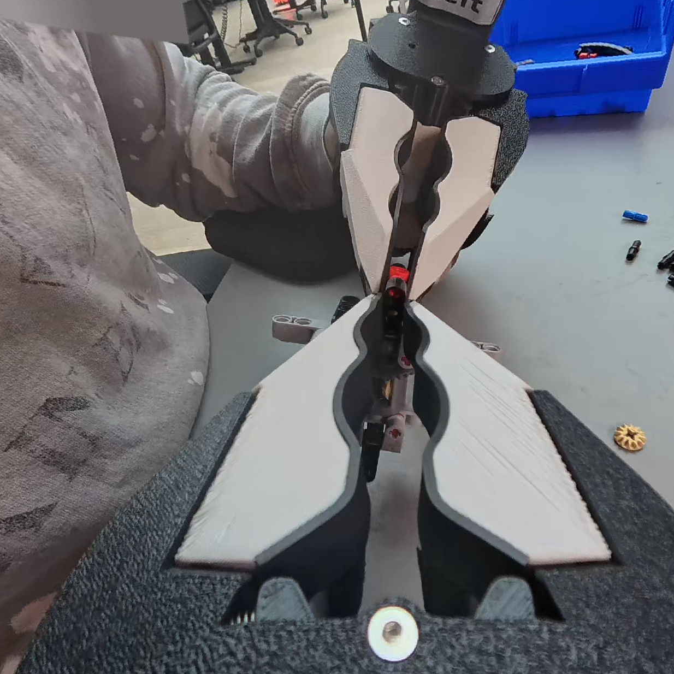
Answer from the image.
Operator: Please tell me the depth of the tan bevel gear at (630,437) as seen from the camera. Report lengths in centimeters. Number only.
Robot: 18.1
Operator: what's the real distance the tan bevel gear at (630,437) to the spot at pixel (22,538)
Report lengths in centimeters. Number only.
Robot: 25.3
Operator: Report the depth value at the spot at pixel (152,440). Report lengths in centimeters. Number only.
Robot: 23.7
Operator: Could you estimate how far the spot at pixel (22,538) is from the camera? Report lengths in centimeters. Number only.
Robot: 18.4
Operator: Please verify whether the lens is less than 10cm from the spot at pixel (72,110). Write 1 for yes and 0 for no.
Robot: 0
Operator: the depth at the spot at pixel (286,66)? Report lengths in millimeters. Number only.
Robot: 3759
